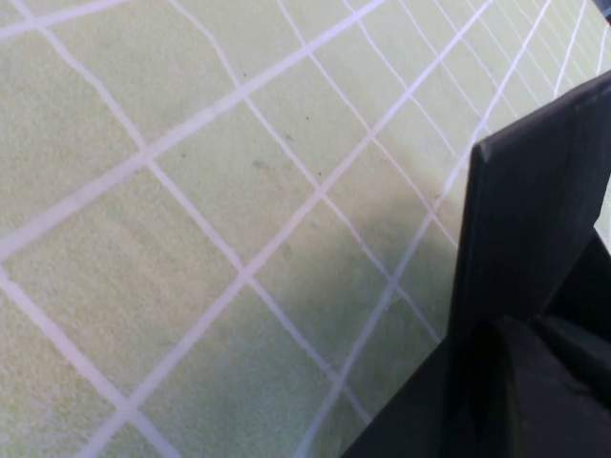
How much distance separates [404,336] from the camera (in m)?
0.19

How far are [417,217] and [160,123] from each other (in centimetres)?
10.8

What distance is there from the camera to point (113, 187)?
137mm

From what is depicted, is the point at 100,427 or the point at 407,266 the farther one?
the point at 407,266

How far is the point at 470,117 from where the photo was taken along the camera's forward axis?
29.4 centimetres

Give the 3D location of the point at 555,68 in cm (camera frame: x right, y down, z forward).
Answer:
(18.7, -12.9, 43.3)

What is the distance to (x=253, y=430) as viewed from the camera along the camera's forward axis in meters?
0.14

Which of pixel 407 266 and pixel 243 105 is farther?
pixel 407 266

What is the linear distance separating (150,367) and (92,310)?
0.68 inches

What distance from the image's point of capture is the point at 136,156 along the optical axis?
14.5 cm

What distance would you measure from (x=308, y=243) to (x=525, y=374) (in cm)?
9.5

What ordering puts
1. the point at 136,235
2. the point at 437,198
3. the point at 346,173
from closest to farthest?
1. the point at 136,235
2. the point at 346,173
3. the point at 437,198

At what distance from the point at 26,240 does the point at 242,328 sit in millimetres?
54

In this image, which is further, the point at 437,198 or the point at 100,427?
the point at 437,198

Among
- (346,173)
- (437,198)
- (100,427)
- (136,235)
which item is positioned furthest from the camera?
(437,198)

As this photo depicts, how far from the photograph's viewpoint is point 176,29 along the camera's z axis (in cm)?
17.6

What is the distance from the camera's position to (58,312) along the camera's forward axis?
11.7 cm

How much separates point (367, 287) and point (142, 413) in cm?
8.6

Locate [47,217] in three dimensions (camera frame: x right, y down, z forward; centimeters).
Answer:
(-5.4, -0.5, 12.3)

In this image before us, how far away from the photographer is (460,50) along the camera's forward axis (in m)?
0.32

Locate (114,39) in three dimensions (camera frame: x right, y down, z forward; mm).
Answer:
(-51, -55, 157)

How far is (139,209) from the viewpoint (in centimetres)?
13.9

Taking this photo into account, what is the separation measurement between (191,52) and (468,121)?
0.16m
